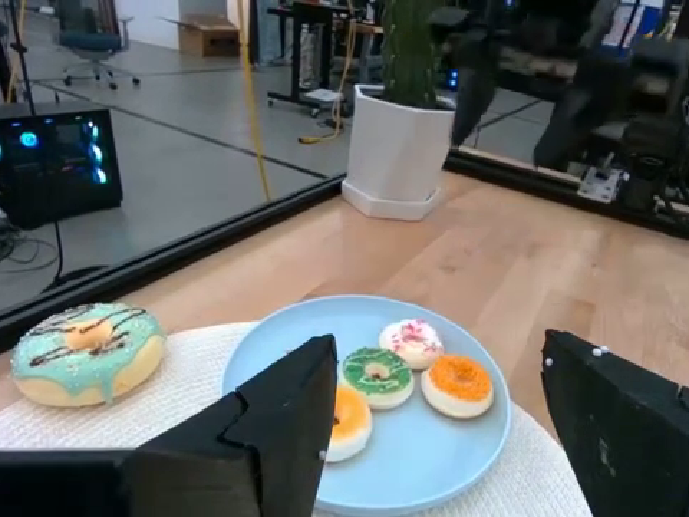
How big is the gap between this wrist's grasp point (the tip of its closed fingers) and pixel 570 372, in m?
0.031

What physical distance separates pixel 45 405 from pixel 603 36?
0.439 meters

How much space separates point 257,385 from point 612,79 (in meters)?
0.296

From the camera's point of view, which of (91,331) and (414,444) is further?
(91,331)

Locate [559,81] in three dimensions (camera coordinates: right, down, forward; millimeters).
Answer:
(152, -126, 316)

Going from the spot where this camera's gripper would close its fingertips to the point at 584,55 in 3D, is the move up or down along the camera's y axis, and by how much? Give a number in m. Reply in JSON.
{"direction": "up", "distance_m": 0.156}

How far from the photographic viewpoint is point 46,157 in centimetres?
218.0

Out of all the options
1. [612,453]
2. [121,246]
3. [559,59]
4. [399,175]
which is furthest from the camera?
[121,246]

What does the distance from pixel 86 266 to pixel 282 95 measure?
3253mm

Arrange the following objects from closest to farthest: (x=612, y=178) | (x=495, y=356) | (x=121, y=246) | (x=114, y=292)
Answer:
1. (x=495, y=356)
2. (x=114, y=292)
3. (x=612, y=178)
4. (x=121, y=246)

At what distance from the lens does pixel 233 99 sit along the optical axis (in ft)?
15.334

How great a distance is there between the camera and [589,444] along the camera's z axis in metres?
0.079

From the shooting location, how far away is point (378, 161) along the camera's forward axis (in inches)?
21.59

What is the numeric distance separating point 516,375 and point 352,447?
152 millimetres

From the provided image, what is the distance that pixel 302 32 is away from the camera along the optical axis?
4.434 m

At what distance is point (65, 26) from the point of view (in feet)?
14.045

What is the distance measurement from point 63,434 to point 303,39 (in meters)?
4.742

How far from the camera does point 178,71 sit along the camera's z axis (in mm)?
5407

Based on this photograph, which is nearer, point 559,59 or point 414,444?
point 414,444

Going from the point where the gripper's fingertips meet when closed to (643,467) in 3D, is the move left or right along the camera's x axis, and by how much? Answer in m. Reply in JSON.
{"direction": "right", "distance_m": 0.023}

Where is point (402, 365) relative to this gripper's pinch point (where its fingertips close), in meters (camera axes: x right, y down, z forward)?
(0.019, 0.054, 0.214)

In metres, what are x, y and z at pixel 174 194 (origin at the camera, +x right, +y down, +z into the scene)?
(-0.906, -0.343, 2.612)

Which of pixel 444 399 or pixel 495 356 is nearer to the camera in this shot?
pixel 444 399

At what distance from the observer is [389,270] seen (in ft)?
1.552

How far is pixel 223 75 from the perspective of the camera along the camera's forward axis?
545.1cm

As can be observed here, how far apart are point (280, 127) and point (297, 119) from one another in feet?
0.981

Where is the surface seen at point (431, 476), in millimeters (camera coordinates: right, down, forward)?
(51, 128, 267)
